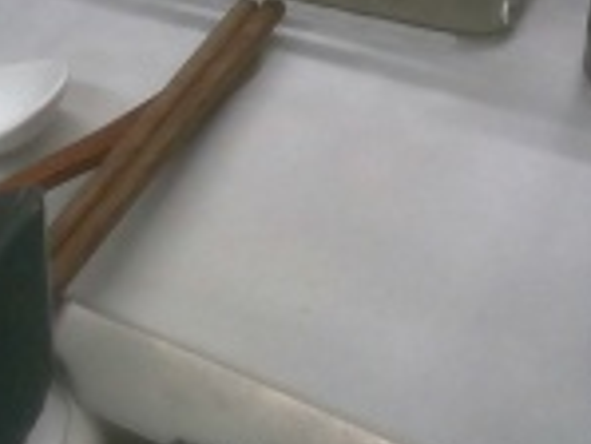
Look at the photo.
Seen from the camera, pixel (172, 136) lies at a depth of 23.9 centimetres.
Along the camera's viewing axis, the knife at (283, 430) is 16.8 centimetres out.
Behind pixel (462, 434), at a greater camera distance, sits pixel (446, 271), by 2.8 centimetres.
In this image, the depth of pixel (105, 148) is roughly 24.2 centimetres.
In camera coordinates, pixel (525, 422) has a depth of 18.2 centimetres.
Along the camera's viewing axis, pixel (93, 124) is 26.3 centimetres out.
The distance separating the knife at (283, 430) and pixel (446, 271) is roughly 6.3 centimetres.
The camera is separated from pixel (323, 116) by 25.3 centimetres.
